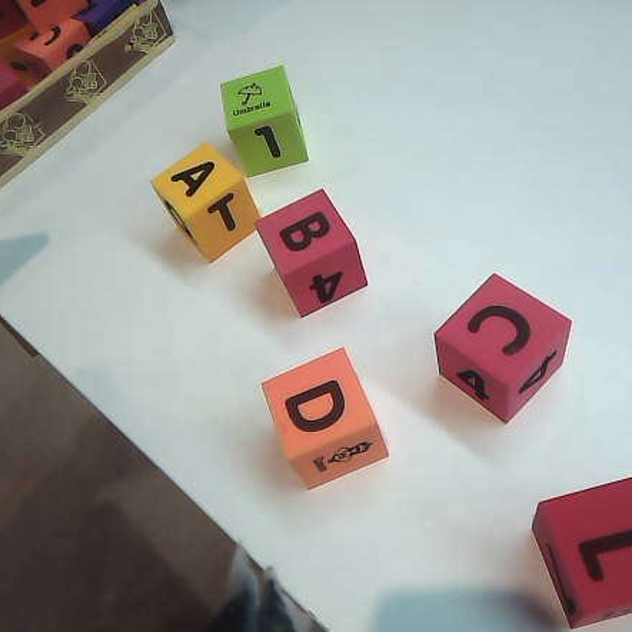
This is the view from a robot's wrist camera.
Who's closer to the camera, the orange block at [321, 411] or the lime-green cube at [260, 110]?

I'd say the orange block.

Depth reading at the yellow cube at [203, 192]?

Estimated at 0.443 meters.

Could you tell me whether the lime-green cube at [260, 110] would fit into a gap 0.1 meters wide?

Yes.

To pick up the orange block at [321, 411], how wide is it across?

Something like 0.050 meters.

